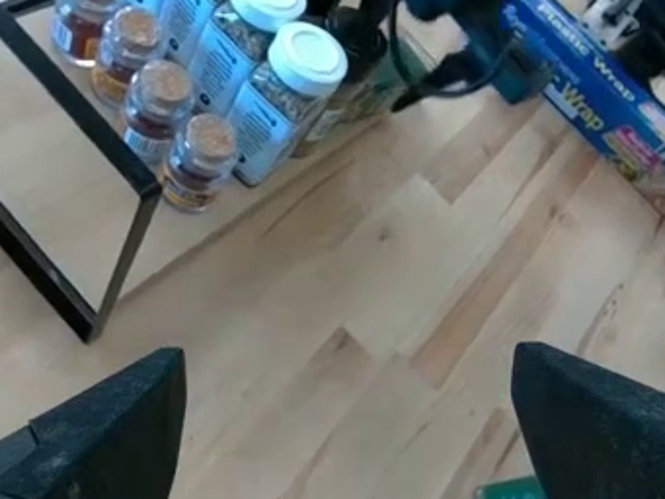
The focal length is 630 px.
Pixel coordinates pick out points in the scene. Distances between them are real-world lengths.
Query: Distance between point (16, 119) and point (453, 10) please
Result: 27.4 cm
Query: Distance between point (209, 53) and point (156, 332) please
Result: 18.4 cm
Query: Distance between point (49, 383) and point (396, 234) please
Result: 30.0 cm
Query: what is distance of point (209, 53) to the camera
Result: 40.6 cm
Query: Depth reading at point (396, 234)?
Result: 54.2 cm
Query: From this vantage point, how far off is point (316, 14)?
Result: 40.0 cm
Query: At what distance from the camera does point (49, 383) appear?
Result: 36.0 cm
